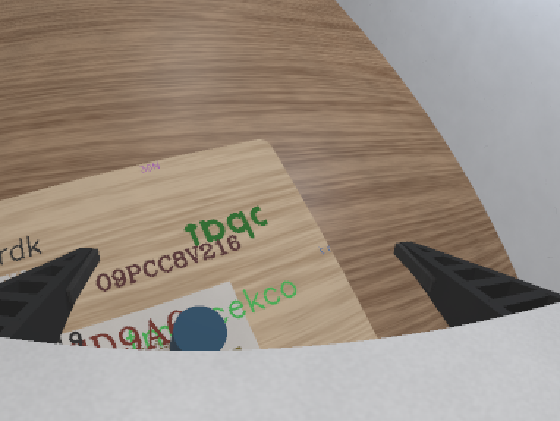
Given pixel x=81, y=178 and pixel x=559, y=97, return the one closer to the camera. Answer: pixel x=81, y=178
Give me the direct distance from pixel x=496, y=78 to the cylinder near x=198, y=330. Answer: approx. 56.0 centimeters
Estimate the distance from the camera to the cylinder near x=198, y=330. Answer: approx. 19.0 centimeters
